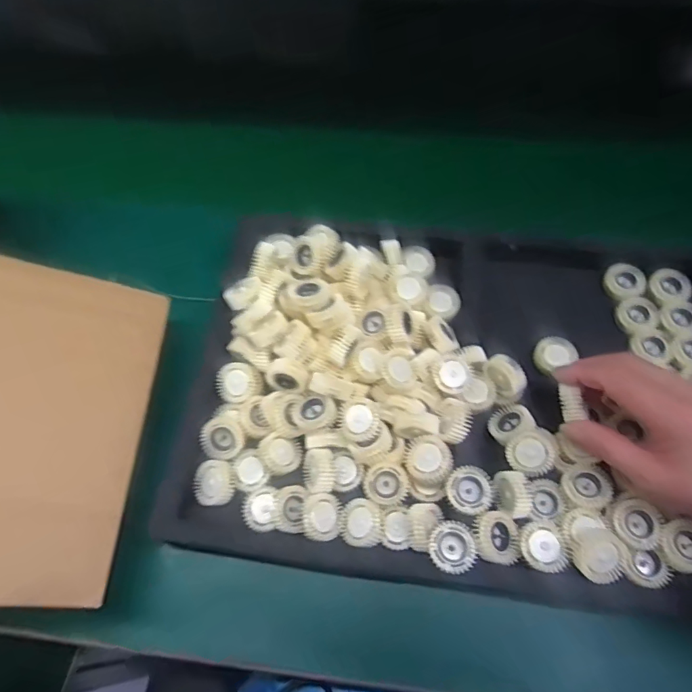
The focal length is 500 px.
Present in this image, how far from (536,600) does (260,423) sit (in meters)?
0.230

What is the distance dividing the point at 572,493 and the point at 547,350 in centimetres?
11.2

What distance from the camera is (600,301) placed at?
1.358 ft

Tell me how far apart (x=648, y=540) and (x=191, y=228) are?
476 mm

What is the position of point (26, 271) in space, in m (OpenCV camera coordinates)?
(-0.224, -0.052, 0.348)

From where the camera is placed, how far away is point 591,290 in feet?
1.376

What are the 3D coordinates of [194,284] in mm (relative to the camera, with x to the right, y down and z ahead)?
(-159, -65, 523)

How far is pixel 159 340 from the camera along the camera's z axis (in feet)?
1.248

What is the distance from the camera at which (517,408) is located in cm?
36.5

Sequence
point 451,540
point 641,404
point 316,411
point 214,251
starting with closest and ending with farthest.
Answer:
point 641,404
point 451,540
point 316,411
point 214,251

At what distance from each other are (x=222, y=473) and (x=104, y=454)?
7.9 centimetres

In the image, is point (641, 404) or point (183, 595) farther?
point (183, 595)

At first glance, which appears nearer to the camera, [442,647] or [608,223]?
[442,647]

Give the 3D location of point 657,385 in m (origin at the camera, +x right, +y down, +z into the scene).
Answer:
(0.182, 0.023, 0.290)

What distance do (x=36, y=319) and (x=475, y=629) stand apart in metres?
0.362

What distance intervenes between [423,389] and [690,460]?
168 mm

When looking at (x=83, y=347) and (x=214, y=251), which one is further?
(x=214, y=251)

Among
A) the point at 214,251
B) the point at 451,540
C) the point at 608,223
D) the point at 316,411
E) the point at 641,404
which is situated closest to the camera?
the point at 641,404

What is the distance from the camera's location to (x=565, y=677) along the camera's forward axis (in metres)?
0.324

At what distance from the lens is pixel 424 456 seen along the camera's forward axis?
1.115ft

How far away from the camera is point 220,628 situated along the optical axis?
1.112 ft

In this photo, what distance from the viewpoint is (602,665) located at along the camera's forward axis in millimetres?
318

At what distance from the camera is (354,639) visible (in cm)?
35.3
